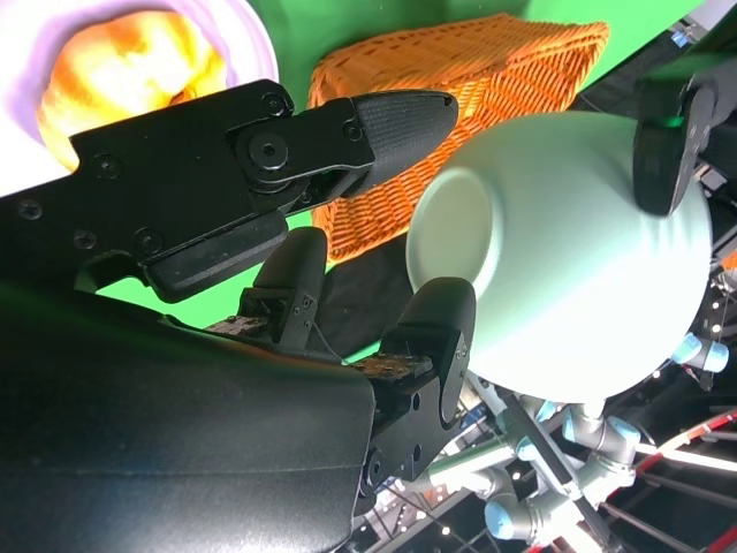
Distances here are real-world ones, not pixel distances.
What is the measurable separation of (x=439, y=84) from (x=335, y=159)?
0.857 feet

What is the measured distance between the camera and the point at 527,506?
1.500m

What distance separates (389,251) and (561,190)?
718 mm

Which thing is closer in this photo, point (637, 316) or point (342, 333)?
point (637, 316)

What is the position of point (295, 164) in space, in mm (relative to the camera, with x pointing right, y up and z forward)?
(-15, 20, 82)

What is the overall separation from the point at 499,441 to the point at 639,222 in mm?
1283

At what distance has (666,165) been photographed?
20.5 centimetres

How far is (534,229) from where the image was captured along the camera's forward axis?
23.5 cm

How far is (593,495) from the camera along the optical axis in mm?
1478

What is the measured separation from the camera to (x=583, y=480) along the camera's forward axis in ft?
4.863

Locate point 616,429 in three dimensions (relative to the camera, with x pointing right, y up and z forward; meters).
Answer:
(0.803, -0.512, 1.475)

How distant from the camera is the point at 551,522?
1481 mm

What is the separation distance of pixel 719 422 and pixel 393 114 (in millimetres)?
6126

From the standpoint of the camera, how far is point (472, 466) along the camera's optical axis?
1.371 m

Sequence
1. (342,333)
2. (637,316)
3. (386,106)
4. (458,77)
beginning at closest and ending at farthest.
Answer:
(386,106) → (637,316) → (458,77) → (342,333)

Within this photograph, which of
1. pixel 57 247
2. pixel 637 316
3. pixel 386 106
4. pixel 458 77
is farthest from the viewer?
pixel 458 77

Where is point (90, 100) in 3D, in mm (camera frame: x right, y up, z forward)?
(-145, 89, 224)

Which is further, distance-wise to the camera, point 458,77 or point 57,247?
point 458,77

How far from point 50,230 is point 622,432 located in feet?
5.687

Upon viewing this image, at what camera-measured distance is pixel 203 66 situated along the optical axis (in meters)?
0.262

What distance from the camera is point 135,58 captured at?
223 mm

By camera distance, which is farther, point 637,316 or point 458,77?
point 458,77

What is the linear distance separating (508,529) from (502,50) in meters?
1.520
